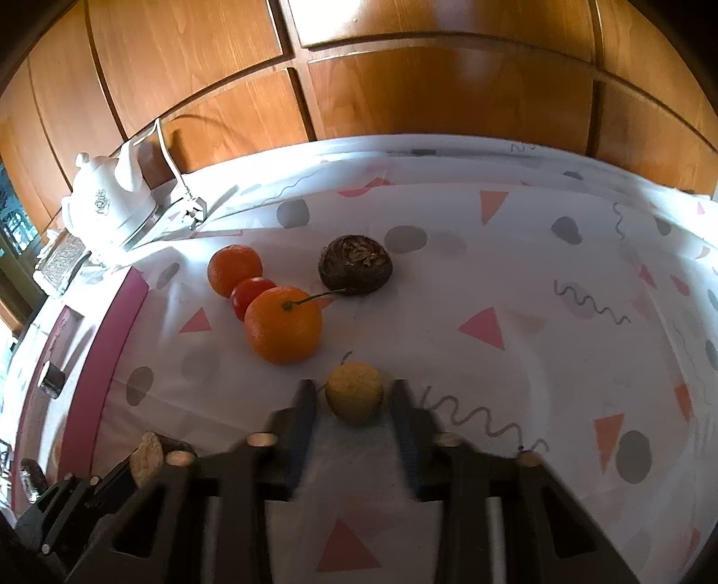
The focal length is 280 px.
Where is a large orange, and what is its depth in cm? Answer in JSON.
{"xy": [283, 324], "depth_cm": 12.7}
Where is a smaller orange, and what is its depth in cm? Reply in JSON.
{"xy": [234, 268], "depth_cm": 16.5}
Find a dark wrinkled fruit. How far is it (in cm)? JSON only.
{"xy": [356, 265], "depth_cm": 15.8}
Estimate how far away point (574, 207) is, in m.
0.16
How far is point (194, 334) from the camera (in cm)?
16.8
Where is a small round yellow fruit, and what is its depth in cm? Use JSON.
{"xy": [354, 392], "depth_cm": 11.2}
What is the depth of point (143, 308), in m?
0.20
